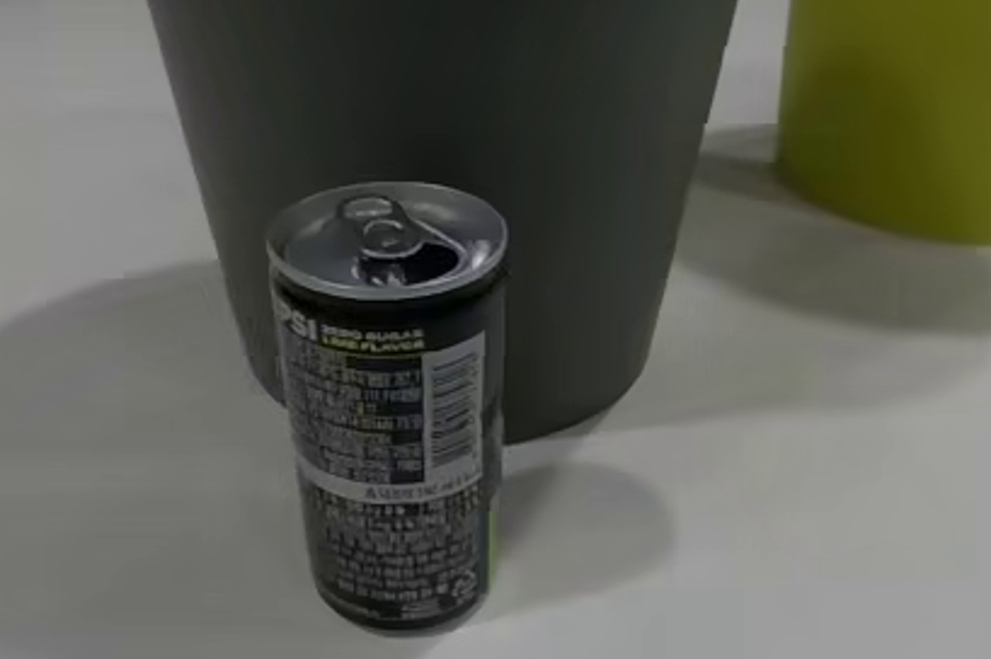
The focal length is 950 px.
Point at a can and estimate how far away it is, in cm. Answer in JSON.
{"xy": [388, 333], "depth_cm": 19.3}
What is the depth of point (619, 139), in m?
0.255
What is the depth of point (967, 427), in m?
0.324
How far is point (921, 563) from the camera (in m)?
0.273
